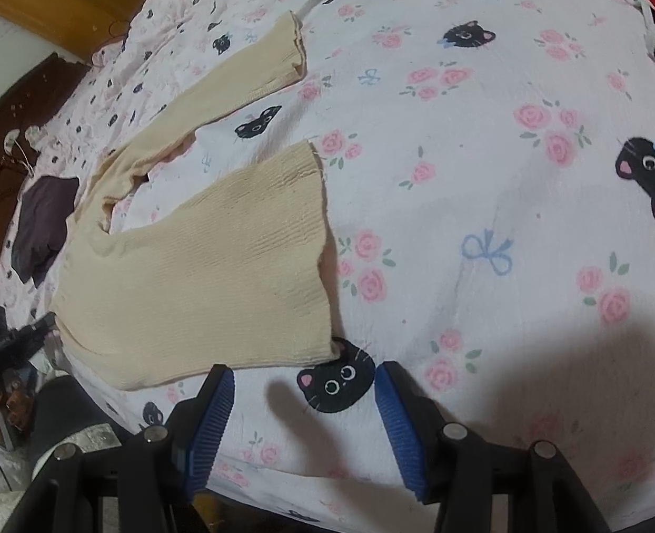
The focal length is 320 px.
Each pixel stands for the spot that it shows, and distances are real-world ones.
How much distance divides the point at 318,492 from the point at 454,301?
0.120 metres

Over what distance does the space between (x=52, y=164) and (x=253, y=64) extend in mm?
1190

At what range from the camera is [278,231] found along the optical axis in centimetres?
14.9

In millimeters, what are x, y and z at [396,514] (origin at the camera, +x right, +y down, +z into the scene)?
(34, 110, 112)

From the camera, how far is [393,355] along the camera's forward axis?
11.0 centimetres

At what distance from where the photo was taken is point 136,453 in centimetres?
6.1

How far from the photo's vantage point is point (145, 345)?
0.180 metres

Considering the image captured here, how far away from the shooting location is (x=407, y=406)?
0.086 metres

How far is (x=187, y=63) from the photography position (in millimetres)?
366

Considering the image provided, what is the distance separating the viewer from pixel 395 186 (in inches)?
4.89

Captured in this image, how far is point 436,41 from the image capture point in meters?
0.138

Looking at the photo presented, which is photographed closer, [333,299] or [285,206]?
[333,299]

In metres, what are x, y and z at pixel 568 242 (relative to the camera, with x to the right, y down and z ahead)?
(0.077, -0.009, 0.081)

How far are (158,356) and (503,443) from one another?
7.20 inches

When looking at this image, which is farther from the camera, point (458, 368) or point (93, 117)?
point (93, 117)

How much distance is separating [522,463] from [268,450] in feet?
0.364

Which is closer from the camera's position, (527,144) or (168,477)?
(168,477)

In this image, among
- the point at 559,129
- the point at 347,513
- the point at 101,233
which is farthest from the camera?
the point at 101,233

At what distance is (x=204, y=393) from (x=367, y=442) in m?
0.064

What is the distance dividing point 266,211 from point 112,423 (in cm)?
40.2

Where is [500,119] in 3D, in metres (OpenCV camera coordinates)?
(0.067, -0.057, 0.103)

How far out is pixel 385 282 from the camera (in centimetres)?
11.7

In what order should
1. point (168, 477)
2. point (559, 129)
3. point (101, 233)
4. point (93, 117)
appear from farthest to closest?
point (93, 117), point (101, 233), point (559, 129), point (168, 477)
